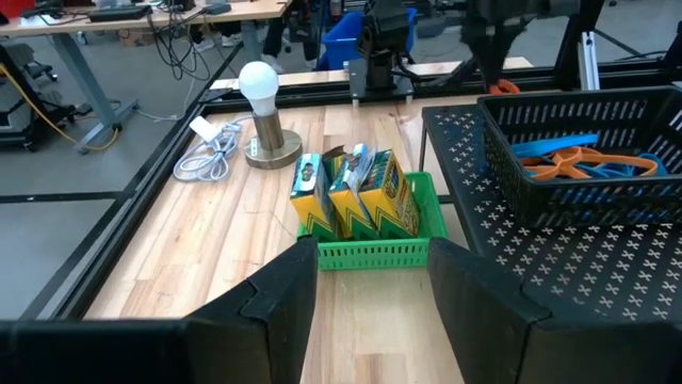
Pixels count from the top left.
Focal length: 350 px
Q1. find the forward offset of the yellow crayon box seen at <387, 197> from the fingertips along the gripper's axis
(in m) Digits only.
A1. 0.232

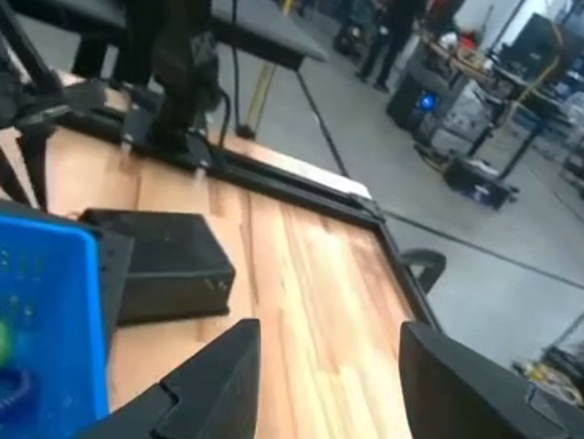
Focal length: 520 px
Q2. find the forward offset of the blue bin seen at <2, 265> from the fingertips along the gripper's axis
(in m) Digits only.
A2. 0.111

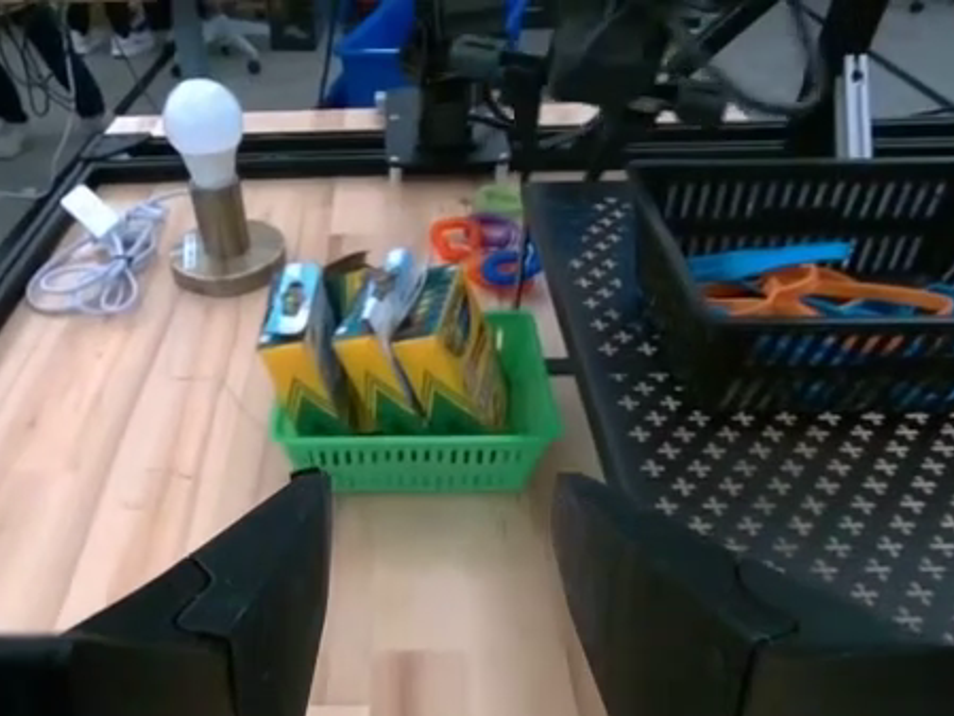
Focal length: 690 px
Q3. find the forward offset of the yellow crayon box seen at <296, 351> from the fingertips along the gripper's axis
(in m) Digits only.
A3. 0.239

